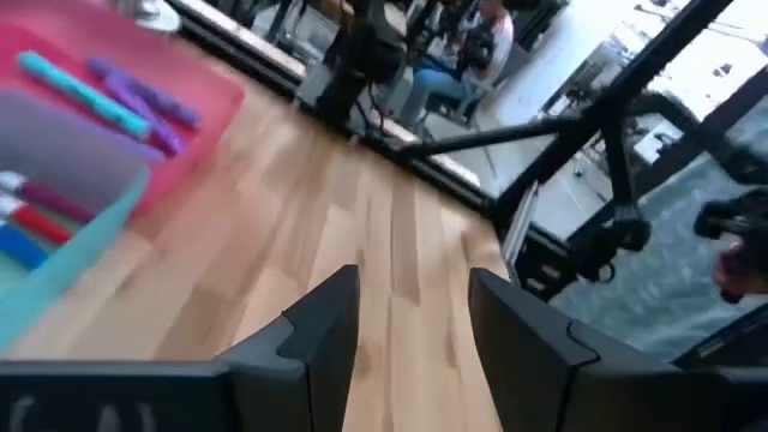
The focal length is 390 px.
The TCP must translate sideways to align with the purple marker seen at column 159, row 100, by 0.253 metres to the left.
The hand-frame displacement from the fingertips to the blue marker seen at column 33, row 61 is 0.329 metres to the left, 0.070 metres up and 0.276 metres forward.
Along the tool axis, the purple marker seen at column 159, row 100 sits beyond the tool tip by 0.330 metres.
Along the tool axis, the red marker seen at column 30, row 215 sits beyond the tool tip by 0.145 metres.
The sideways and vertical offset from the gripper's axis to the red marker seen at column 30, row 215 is 0.248 metres to the left and 0.030 metres down.
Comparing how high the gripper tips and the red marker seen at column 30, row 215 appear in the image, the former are lower.
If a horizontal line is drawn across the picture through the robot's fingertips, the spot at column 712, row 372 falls below it.
